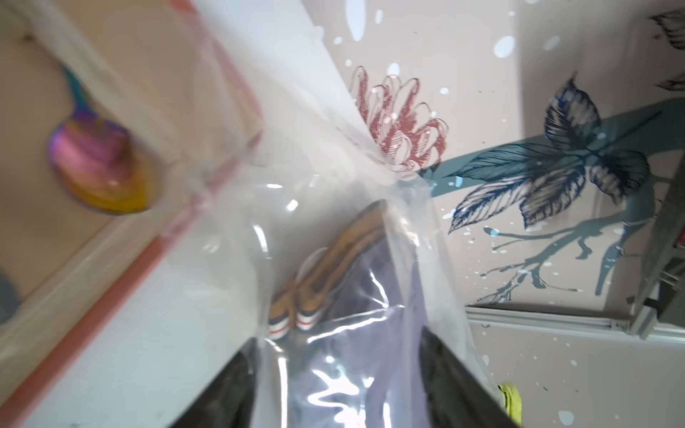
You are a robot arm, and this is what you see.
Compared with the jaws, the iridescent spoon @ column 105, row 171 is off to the left.
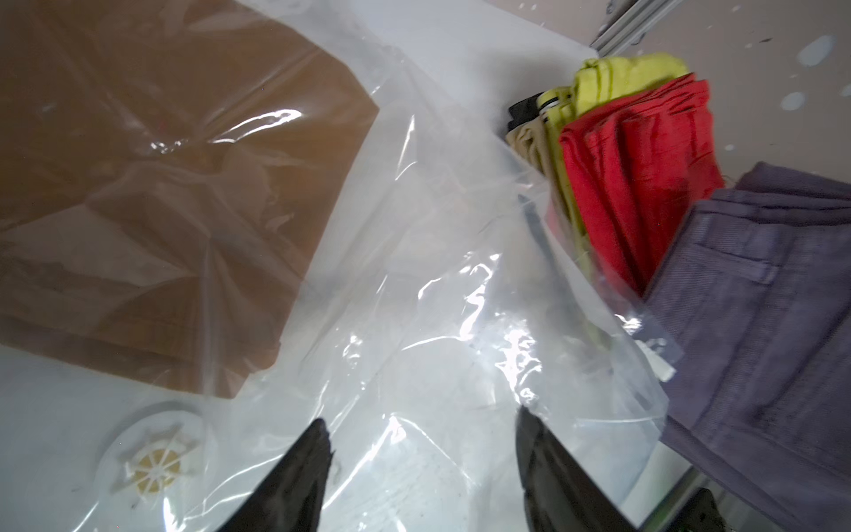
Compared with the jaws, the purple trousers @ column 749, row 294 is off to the right.
